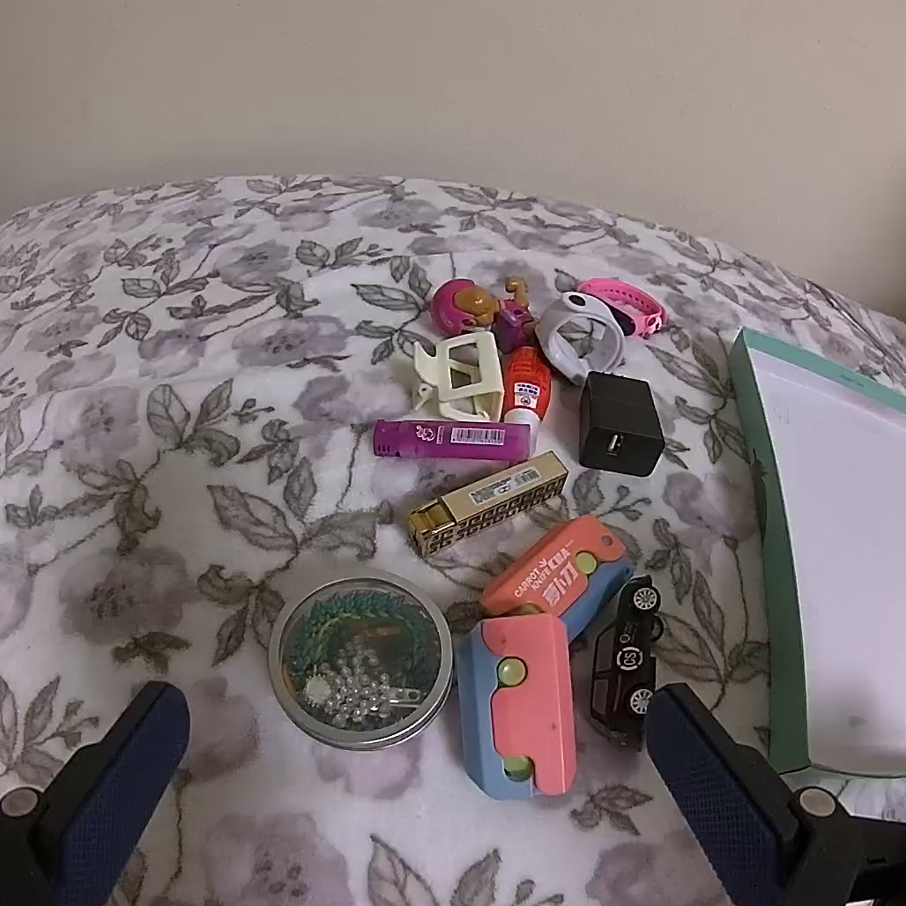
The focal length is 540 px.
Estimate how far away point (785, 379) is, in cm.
32.5
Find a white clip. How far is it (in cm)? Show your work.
Location: (482, 382)
Opposite edges: (421, 383), (502, 374)
Apparent span = sqrt((502 - 421)**2 + (383 - 374)**2) = 81 px
Actual span ~ 4.3 cm
Depth = focal length * actual span / apparent span = 540 * 4.3 / 81 = 28.7 cm
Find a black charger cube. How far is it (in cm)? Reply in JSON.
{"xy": [619, 426], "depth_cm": 25.9}
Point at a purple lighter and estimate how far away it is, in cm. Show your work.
Location: (394, 438)
Opposite edges: (372, 437), (532, 442)
Apparent span = sqrt((532 - 372)**2 + (442 - 437)**2) = 160 px
Actual span ~ 8.1 cm
Depth = focal length * actual span / apparent span = 540 * 8.1 / 160 = 27.3 cm
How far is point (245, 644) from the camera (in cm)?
22.7
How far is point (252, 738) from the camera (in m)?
0.205
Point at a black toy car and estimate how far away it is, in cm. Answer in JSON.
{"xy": [624, 660], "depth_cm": 19.6}
